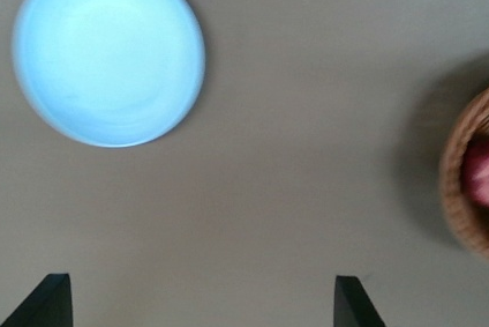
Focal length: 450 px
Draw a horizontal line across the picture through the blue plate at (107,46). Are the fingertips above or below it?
Below.

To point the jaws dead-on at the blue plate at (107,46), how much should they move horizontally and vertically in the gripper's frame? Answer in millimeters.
126 mm left, then 127 mm up.

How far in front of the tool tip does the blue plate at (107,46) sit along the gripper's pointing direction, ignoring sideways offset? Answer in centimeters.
34.1 cm.

